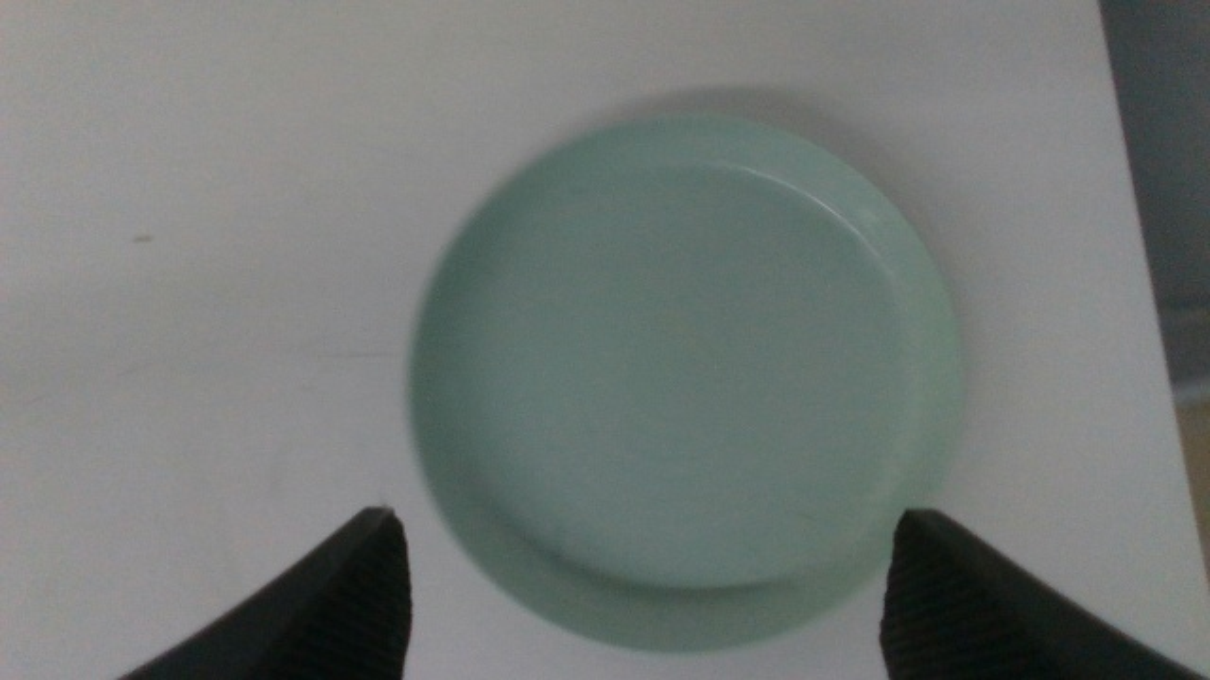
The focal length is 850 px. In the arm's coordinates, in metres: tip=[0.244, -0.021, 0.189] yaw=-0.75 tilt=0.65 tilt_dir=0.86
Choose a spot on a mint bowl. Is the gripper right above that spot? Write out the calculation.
Mint bowl: at (681, 369)
Going straight down, the gripper lands at: (642, 593)
Offset right in the image ≈ 0.015 m
Offset up in the image ≈ 0.074 m
Image right, in the arm's axes = (cos(yaw), sin(yaw)) = (cos(-0.75), sin(-0.75)) = (0.732, -0.682)
Image up, in the arm's axes = (-sin(yaw), cos(yaw)) = (0.682, 0.732)
Move = offset right * image right + offset up * image up = 0.015 * (0.732, -0.682) + 0.074 * (0.682, 0.732) = (0.061, 0.044) m
New position = tip + move = (0.244, -0.021) + (0.061, 0.044) = (0.305, 0.023) m
Length of the move = sqrt(0.061^2 + 0.044^2) = 0.075 m
Lined up (within 0.02 m)? 0.075 >= 0.02, so no
